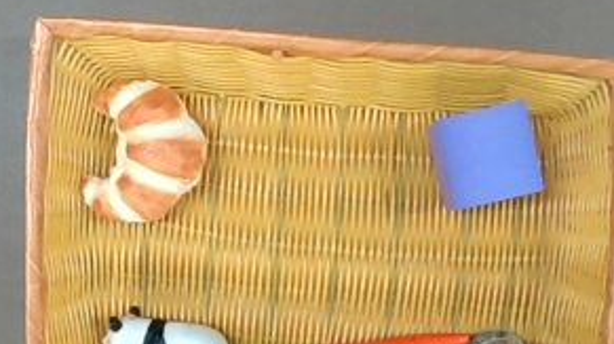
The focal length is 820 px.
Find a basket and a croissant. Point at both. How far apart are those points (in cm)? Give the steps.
Basket: at (315, 235), depth ≈ 60.0 cm
Croissant: at (159, 148), depth ≈ 55.2 cm
Offset across the image ≈ 12.0 cm
Depth offset = 60.0 − 55.2 = 4.8 cm
Total distance = √(offset across the image² + depth offset²) = √(12.0² + 4.8²) = 12.9 cm
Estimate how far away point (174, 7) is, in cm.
59.1
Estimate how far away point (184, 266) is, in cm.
60.4
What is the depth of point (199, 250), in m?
0.603
